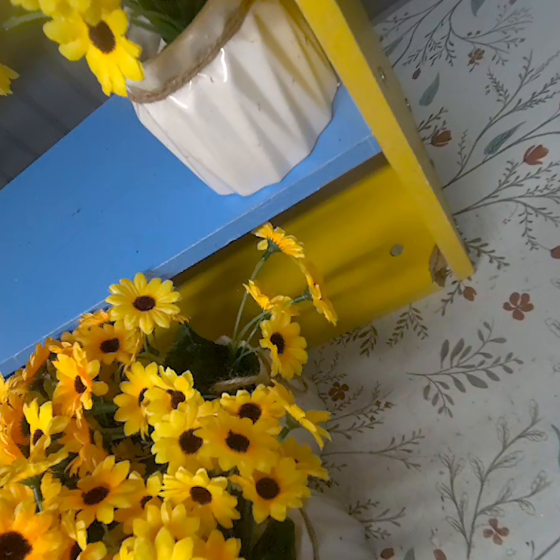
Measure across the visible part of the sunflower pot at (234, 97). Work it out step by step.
Actual size ≈ 7.7 cm
Edge pixels: (188, 26), (314, 144)
Size in pixels = √((314 − 188)² + (144 − 26)²) = 173 px
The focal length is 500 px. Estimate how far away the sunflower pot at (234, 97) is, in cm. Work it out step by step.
Depth = focal length × actual size ÷ size in pixels = 500 × 7.7 ÷ 173 = 22.3 cm
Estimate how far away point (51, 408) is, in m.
0.258
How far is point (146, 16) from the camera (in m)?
0.198
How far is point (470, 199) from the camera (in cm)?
35.9
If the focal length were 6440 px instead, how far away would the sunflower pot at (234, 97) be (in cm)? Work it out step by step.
Depth = focal length × actual size ÷ size in pixels = 6440 × 7.7 ÷ 173 = 286.6 cm
